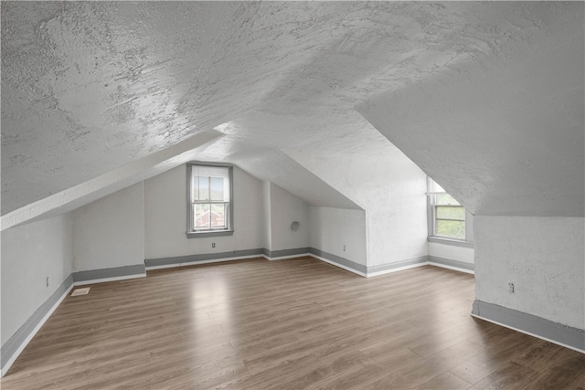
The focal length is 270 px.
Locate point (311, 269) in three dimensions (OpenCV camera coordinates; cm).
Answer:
(37, 149, 542)

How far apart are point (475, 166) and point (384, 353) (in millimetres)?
1868

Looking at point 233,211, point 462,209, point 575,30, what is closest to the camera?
point 575,30

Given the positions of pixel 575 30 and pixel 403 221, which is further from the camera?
pixel 403 221

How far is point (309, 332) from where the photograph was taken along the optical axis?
2.90 meters

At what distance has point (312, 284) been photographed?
4516 mm

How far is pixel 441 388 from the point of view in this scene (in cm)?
202

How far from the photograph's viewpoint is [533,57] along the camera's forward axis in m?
1.37

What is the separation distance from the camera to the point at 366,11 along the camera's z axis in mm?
1036

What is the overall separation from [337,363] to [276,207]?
4.33 meters

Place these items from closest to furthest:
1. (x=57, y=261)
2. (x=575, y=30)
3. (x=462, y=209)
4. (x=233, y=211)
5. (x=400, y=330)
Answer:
(x=575, y=30), (x=400, y=330), (x=57, y=261), (x=462, y=209), (x=233, y=211)

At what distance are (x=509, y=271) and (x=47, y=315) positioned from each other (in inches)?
212

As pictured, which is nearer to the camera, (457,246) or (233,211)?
(457,246)

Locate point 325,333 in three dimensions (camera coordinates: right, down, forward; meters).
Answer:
(0.35, 1.46, 2.86)

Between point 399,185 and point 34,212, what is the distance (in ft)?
17.1

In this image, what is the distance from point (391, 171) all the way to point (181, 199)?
4370mm

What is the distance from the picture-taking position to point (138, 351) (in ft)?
8.45

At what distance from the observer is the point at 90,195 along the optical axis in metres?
3.46

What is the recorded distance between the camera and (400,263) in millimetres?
5215

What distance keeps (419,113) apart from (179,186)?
510 centimetres

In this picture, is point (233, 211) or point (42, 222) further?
point (233, 211)

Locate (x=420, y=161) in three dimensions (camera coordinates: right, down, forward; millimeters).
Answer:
(1251, -332, 2668)

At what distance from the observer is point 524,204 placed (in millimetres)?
2596
